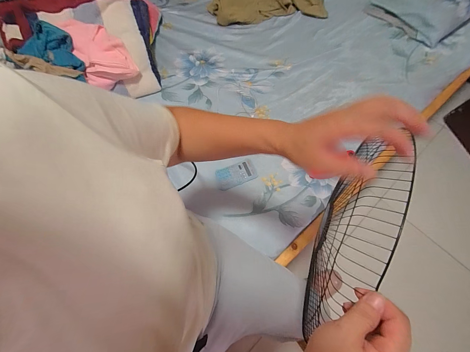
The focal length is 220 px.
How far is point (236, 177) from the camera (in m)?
0.669
